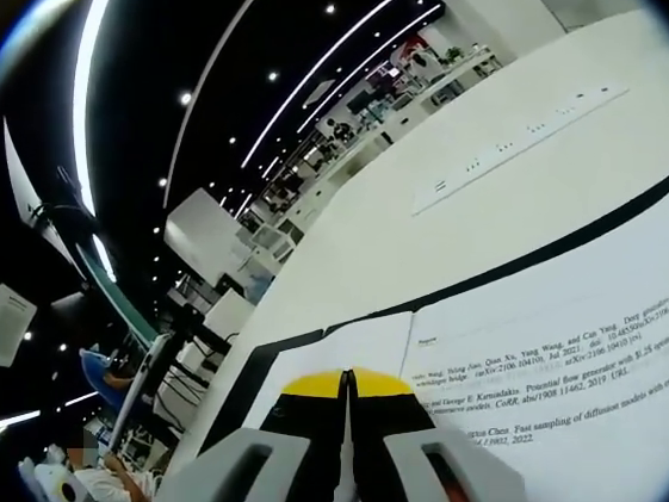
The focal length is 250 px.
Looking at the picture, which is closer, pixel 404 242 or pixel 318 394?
pixel 318 394

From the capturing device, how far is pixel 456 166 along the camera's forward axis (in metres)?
0.281

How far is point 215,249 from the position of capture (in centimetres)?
405.9

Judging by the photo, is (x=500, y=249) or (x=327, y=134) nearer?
(x=500, y=249)

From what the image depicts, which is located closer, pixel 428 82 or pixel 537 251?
pixel 537 251

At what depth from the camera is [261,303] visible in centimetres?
58.6

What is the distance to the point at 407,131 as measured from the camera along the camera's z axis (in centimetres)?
189.4

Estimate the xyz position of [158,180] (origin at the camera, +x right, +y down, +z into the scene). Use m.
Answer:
(-2.846, -1.163, 3.233)

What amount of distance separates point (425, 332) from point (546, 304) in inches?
2.76

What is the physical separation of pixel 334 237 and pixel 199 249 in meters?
4.163

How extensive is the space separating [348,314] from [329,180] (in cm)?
242.1

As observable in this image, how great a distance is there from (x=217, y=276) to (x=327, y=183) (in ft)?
9.040

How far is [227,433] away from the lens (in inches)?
8.84

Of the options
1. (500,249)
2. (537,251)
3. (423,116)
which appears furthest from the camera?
(423,116)

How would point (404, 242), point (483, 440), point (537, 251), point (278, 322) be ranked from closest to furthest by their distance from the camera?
point (483, 440)
point (537, 251)
point (404, 242)
point (278, 322)

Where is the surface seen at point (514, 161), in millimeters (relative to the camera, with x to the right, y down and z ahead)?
(167, -87, 182)

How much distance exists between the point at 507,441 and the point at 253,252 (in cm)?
357.7

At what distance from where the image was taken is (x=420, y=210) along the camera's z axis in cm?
27.3

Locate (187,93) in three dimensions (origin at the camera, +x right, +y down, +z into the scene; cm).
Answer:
(-178.4, -192.3, 223.2)

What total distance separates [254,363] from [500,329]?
1.076ft

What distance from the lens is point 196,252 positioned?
398.8cm

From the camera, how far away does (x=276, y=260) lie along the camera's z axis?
3.314m

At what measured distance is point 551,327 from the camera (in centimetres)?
7.1
